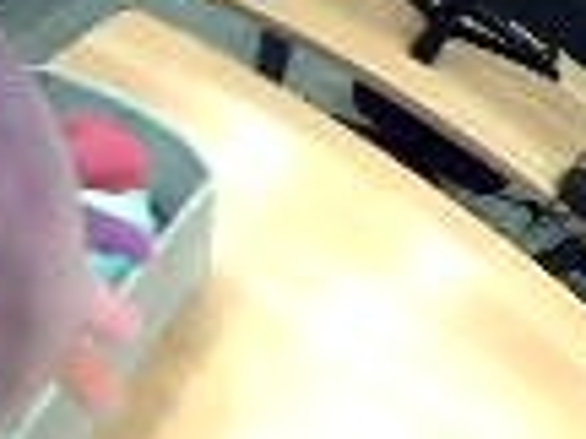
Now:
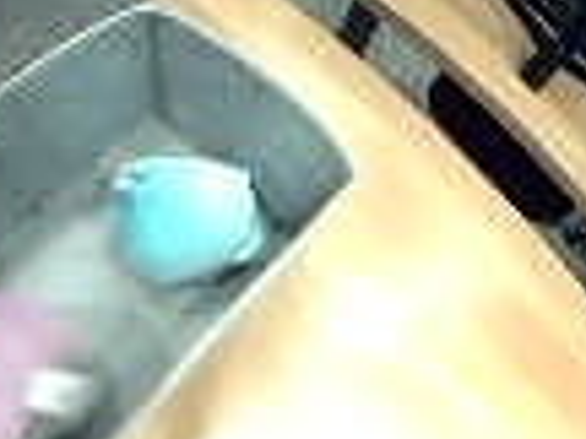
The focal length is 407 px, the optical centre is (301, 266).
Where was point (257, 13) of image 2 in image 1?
[157, 53]
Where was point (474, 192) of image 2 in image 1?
[385, 175]
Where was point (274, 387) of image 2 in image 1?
[204, 390]
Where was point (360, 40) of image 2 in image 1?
[278, 66]
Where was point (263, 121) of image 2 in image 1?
[143, 149]
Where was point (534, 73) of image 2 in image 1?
[425, 48]
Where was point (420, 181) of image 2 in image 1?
[327, 175]
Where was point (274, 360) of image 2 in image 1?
[201, 365]
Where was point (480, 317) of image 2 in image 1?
[406, 293]
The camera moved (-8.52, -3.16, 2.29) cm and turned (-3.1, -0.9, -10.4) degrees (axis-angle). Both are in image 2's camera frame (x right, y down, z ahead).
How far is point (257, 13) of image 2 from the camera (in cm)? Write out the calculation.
Match in image 1: (157, 53)
Lens distortion: too large to triangulate
Depth by eye ≈ 51.8 cm
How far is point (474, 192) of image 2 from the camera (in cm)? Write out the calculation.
Match in image 1: (385, 175)
Lens distortion: too large to triangulate
Depth by eye ≈ 52.1 cm
